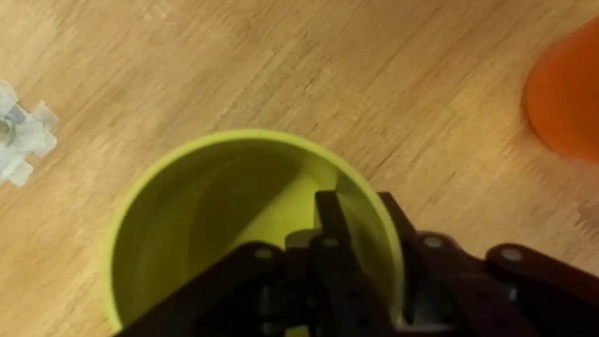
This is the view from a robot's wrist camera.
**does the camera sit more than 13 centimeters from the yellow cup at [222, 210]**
yes

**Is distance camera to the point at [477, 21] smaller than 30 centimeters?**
yes

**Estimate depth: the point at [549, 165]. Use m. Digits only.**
0.225

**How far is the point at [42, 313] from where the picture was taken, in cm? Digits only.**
22.5

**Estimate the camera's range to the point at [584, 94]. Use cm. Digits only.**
16.4

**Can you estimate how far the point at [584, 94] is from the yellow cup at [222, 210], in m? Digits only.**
0.139

